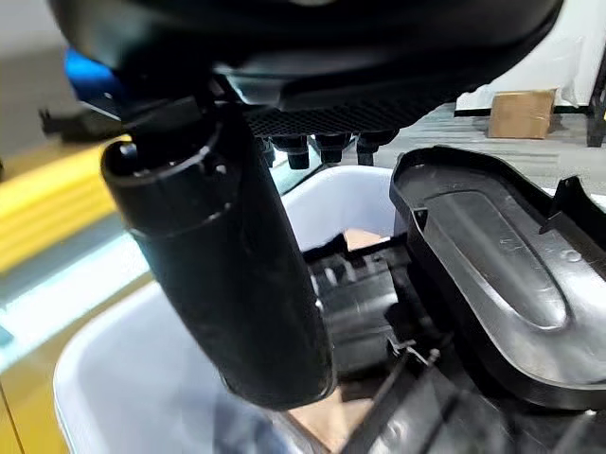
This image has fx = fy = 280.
Q1. What is the true 3D distance from the surface at [343, 103] to the surface at [222, 305]?
A1. 6.1 centimetres

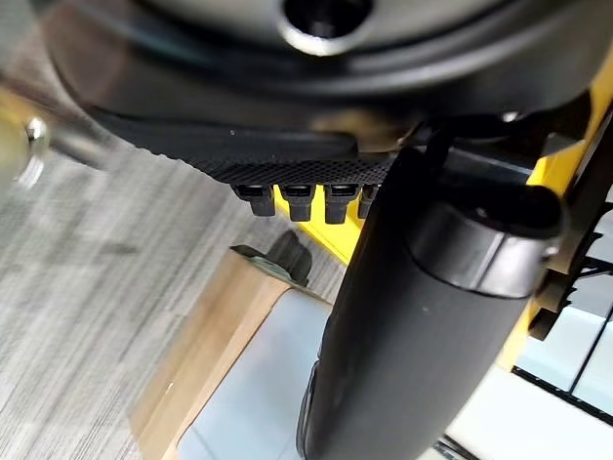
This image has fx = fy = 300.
Q2. What is the true 3D distance from the surface at [51, 218] to the surface at [58, 102]?
A2. 20.6 centimetres

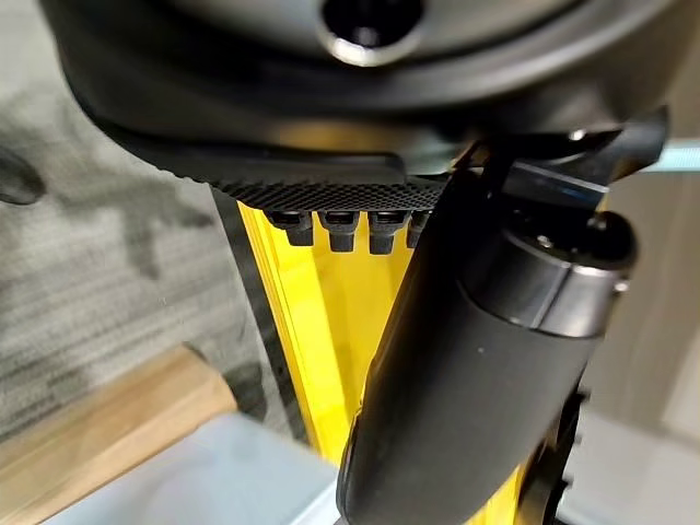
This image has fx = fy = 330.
Q3. What is the true 3D distance from the surface at [177, 185] to the surface at [43, 151]?
A3. 19.9 centimetres

